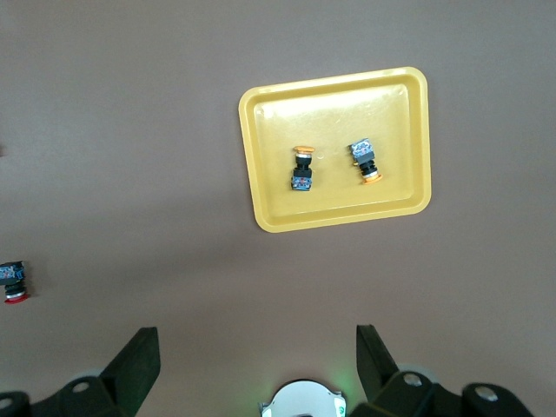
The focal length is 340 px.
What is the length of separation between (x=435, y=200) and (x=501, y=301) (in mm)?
274

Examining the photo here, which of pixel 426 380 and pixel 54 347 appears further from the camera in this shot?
pixel 54 347

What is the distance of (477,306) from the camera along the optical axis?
708mm

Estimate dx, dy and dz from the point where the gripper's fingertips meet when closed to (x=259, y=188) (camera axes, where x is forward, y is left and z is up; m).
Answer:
(0.463, 0.028, 0.099)

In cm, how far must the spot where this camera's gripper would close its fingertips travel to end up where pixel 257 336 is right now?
59.0

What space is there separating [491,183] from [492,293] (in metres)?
0.23

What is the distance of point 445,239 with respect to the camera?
674 mm

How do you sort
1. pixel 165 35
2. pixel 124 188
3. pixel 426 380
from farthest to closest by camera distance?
pixel 124 188 > pixel 165 35 > pixel 426 380

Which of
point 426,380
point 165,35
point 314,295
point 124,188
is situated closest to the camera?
point 426,380

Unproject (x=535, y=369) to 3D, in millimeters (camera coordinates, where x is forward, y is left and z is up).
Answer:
(745, -571, -357)

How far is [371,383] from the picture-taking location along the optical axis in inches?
4.88

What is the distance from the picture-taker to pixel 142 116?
2.006ft

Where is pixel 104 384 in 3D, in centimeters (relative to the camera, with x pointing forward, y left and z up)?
(11.1, 5.8, -5.8)

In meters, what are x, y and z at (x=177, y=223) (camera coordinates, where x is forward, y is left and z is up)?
(0.657, 0.200, -0.027)

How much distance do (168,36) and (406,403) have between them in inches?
25.50

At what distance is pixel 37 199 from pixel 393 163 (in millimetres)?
686

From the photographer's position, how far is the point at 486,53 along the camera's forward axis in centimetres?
59.6

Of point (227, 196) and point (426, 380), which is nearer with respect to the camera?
point (426, 380)

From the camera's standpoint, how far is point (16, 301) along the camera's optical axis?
0.66 m

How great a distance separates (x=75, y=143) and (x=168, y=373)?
1.683 ft

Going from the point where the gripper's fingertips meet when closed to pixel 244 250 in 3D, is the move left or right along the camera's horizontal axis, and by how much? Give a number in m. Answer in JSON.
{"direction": "left", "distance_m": 0.060}

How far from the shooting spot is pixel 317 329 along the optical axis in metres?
0.71

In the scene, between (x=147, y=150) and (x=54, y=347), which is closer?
(x=147, y=150)

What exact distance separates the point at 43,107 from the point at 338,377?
800 mm

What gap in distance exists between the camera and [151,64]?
59.2 centimetres

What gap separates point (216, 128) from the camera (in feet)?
2.03

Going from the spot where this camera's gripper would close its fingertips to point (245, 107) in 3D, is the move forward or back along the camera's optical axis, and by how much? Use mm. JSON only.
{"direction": "forward", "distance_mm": 426}
